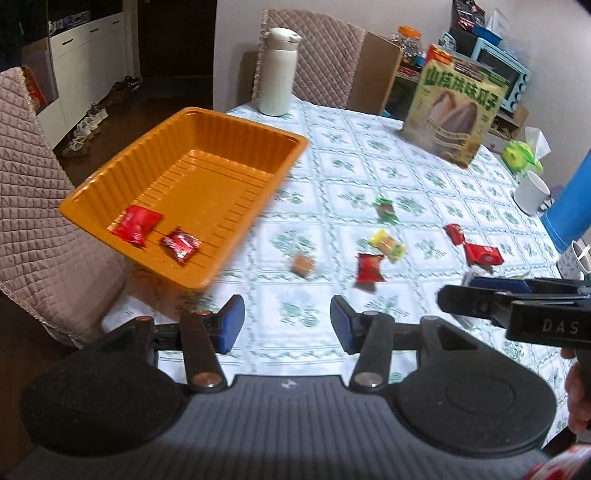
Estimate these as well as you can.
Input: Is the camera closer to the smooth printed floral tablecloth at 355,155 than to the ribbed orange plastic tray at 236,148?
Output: No.
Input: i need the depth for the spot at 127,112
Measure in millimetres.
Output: Depth: 1933mm.
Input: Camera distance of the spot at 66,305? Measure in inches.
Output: About 19.8in from the camera.
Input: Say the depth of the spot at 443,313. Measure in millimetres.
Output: Its depth is about 292mm.
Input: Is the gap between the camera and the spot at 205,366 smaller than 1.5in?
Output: No.
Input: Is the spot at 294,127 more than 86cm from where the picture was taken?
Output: No.
